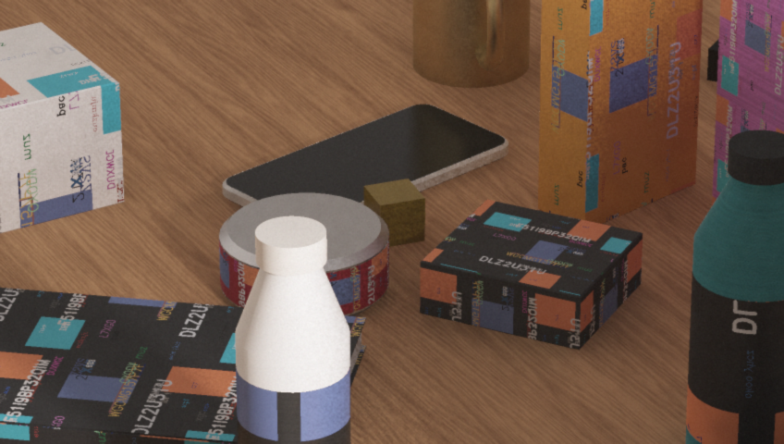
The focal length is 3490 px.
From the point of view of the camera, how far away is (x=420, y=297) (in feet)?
5.675

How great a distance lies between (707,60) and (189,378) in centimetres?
49.0

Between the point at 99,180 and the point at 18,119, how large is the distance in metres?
0.064

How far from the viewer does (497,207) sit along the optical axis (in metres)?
1.773

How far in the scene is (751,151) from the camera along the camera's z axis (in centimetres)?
153.5

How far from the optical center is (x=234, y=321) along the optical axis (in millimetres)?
1693

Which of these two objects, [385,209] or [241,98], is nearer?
[385,209]

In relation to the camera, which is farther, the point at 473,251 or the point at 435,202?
the point at 435,202

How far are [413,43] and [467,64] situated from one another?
0.040 metres

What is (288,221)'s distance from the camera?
1475 millimetres

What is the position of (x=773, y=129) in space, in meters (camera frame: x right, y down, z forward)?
(0.190, -0.046, 1.741)

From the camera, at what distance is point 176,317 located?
1697mm

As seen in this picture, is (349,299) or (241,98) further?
(241,98)

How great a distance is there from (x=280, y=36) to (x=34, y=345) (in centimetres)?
42.1

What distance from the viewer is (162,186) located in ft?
6.117

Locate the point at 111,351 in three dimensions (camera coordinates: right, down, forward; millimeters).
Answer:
(-134, 62, 1667)

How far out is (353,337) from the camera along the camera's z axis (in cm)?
167.8
